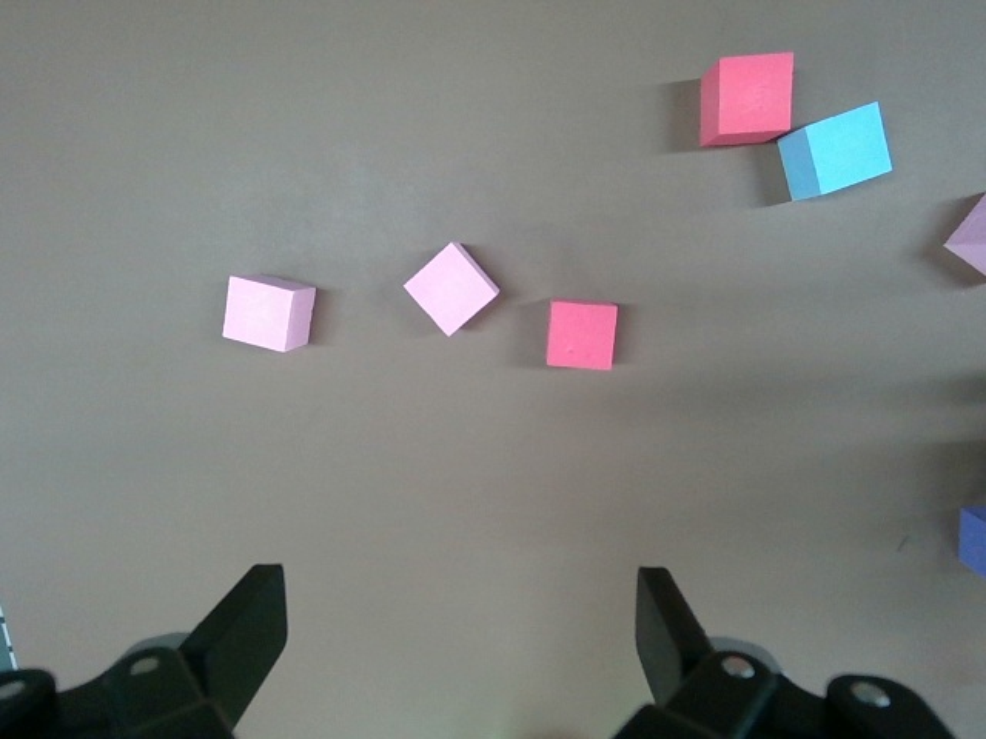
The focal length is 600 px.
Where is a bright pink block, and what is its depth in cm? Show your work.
Location: (580, 327)
Endpoints: (549, 332), (614, 337)
Span in pixels = √((614 − 549)² + (337 − 332)²) = 65 px
Actual span ≈ 5.9 cm
Depth = focal length × actual span / span in pixels = 600 × 5.9 / 65 = 54.5 cm
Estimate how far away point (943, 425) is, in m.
0.60
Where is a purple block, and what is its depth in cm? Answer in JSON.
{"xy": [960, 242], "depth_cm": 56.0}
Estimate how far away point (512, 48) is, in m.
0.56
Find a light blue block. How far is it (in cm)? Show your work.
Location: (837, 153)
Endpoints: (824, 119), (847, 187)
Span in pixels = √((847 − 824)² + (187 − 119)²) = 72 px
Actual span ≈ 6.1 cm
Depth = focal length × actual span / span in pixels = 600 × 6.1 / 72 = 50.8 cm
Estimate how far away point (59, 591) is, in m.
0.71
